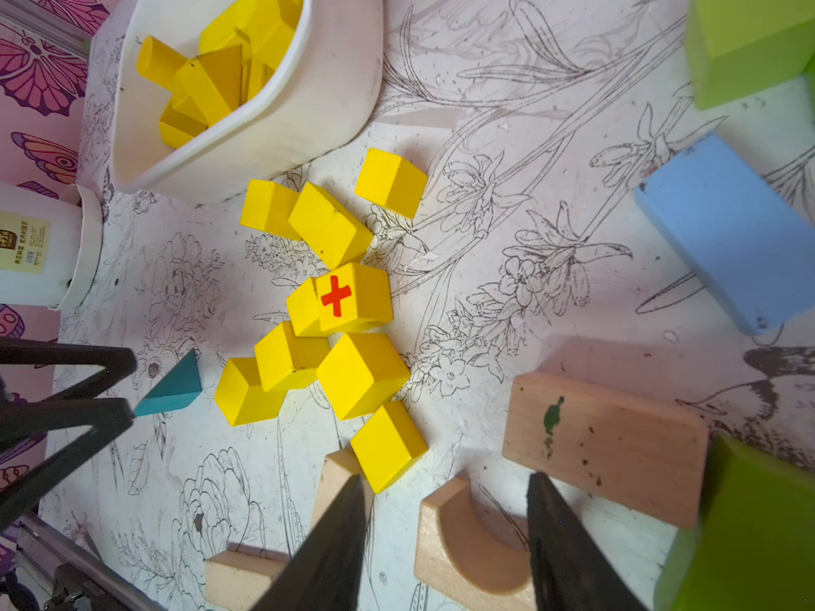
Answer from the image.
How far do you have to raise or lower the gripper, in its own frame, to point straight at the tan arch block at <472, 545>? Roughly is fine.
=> 0.07 m down.
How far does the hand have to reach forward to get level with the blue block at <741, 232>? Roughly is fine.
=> Approx. 0.05 m.
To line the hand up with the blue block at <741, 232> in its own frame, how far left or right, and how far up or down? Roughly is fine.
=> It's 0.10 m to the right and 0.06 m up in the gripper's frame.
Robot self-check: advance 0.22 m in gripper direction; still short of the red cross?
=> no
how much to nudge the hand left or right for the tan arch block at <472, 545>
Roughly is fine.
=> Close to 0.01 m to the right.
